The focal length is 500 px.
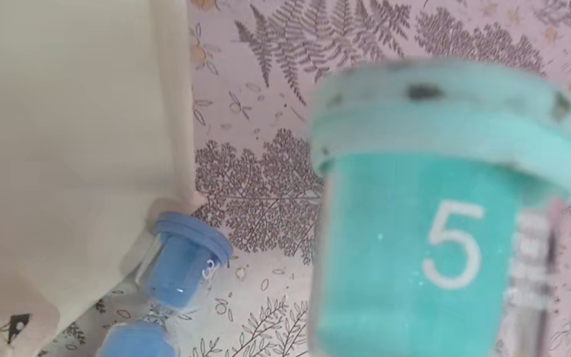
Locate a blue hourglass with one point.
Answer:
(154, 329)

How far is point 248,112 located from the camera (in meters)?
0.351

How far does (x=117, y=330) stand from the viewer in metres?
0.252

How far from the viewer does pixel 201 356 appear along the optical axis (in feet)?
0.934

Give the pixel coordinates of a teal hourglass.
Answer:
(434, 260)

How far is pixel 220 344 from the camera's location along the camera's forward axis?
289 mm

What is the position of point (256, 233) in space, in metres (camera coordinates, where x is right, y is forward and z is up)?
(-0.016, 0.320, -0.034)

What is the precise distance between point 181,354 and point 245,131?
0.139 meters

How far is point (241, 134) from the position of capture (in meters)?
0.344

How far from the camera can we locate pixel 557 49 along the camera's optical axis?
0.465 metres

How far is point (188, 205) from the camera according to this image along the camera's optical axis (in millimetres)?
301

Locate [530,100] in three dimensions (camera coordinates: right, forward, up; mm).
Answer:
(32, 62, 10)

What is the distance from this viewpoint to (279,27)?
0.384m
